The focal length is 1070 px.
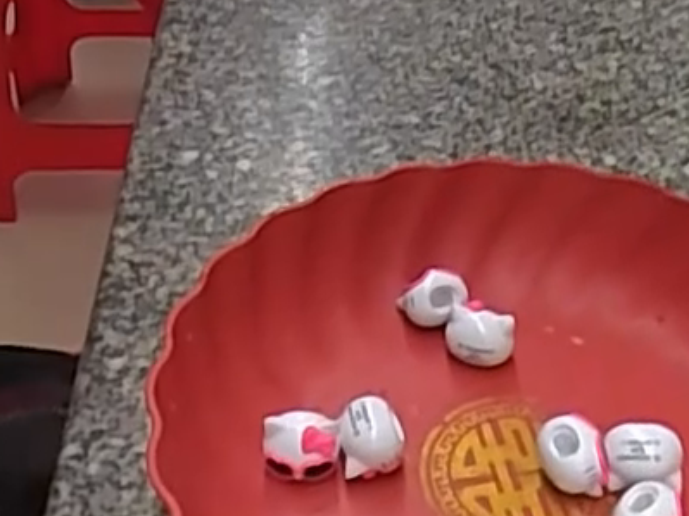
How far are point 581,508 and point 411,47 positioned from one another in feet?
1.099

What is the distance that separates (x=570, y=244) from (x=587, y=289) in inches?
0.78

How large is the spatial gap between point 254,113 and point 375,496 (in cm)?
25.9

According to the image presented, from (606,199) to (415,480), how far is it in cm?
14.3

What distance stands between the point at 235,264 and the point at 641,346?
0.164 meters

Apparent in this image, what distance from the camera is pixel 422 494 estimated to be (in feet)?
1.214

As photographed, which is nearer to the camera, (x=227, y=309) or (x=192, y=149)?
(x=227, y=309)

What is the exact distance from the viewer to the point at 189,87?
591 mm

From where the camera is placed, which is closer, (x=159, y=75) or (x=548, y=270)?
(x=548, y=270)

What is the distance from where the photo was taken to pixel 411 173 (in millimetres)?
441

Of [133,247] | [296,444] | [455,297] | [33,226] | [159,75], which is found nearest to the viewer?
[296,444]

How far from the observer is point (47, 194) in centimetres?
183.7

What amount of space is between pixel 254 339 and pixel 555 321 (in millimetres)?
124

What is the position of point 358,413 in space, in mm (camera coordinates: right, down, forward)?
(5, 53, 371)

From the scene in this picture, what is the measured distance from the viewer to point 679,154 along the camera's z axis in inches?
21.34

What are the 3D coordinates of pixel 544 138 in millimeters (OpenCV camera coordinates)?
(105, -62, 553)

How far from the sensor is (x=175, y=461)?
1.119 feet

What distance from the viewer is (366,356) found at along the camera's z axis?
0.425m

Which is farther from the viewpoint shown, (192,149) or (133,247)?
(192,149)

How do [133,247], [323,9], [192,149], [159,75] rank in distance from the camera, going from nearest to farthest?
[133,247], [192,149], [159,75], [323,9]

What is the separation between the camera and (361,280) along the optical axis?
17.16 inches

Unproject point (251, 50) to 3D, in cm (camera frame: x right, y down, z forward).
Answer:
(-5.5, -12.2, 62.4)

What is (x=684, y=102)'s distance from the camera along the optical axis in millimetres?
582
